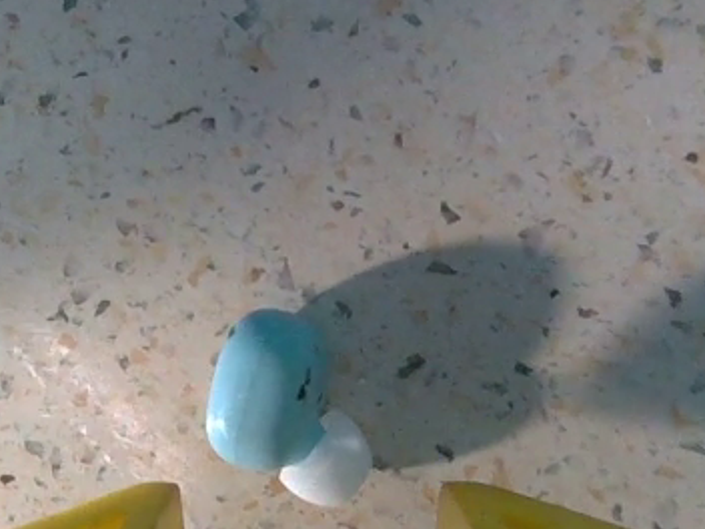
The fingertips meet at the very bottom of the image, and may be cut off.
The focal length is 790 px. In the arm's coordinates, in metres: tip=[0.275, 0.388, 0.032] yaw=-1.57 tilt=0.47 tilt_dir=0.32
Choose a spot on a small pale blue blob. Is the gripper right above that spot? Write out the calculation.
Small pale blue blob: pixel (265, 409)
Spot straight below the gripper: (325, 485)
Error right in the picture ≈ -0.006 m
Error up in the picture ≈ 0.012 m
Picture right, in the arm's axes = (cos(yaw), sin(yaw)) = (cos(-1.57), sin(-1.57)) = (0.001, -1.000)
Picture up, in the arm's axes = (-sin(yaw), cos(yaw)) = (1.000, 0.001)
Move = error right × picture right + error up × picture up = -0.006 × (0.001, -1.000) + 0.012 × (1.000, 0.001) = (0.012, 0.006) m
New position = tip + move = (0.275, 0.388) + (0.012, 0.006) = (0.287, 0.394) m
Length of the move = √(0.012² + 0.006²) = 0.013 m
Lined up (within 0.02 m)? 0.013 < 0.02, so yes
